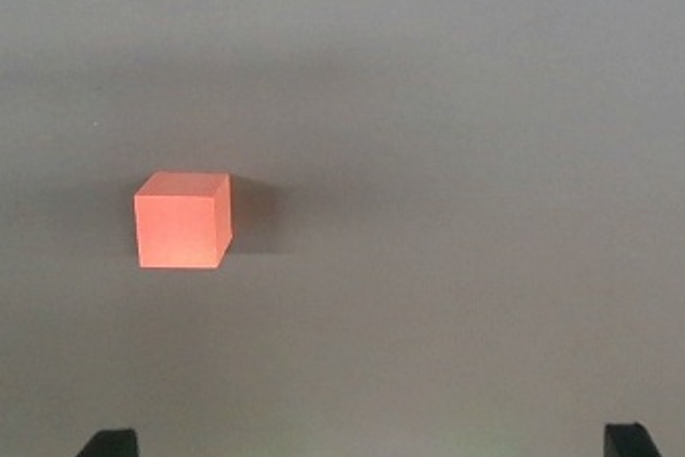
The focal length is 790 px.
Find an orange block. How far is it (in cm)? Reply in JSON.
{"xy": [182, 209], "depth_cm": 61.3}
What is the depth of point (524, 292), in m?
0.702
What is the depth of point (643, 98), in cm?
65.4
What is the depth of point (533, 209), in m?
0.680
